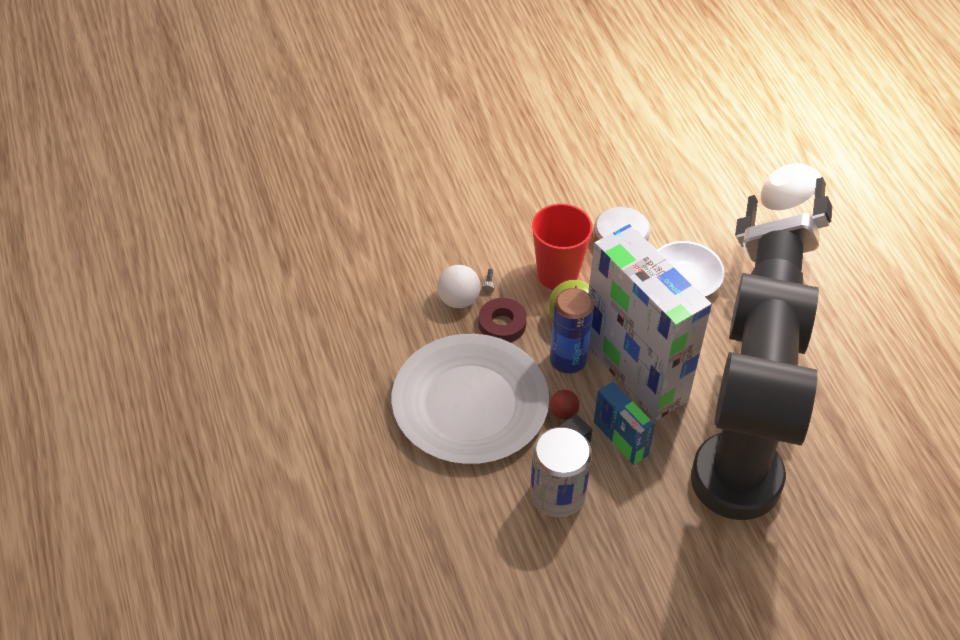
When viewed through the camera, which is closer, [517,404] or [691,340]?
[691,340]

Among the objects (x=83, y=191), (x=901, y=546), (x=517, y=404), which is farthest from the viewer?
(x=83, y=191)

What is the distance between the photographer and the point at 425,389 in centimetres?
184.4

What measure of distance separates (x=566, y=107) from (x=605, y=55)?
15.0cm

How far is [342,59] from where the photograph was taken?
227.3 centimetres

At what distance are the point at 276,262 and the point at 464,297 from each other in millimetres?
303

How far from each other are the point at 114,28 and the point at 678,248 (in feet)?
3.515

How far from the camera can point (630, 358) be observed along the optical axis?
1799 mm

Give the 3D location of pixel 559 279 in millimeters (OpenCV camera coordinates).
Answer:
(116, -59, 1937)

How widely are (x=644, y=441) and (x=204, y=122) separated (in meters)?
0.932

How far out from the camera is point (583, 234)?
1.931 m

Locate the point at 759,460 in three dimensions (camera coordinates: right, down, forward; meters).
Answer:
(0.350, 0.176, 1.657)

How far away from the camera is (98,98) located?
2.206m

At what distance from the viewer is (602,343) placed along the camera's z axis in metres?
1.851

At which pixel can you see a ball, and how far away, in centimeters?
(564, 404), 179.3 centimeters

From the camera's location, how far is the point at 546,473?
1.649 m

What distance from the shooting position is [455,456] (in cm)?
176.5
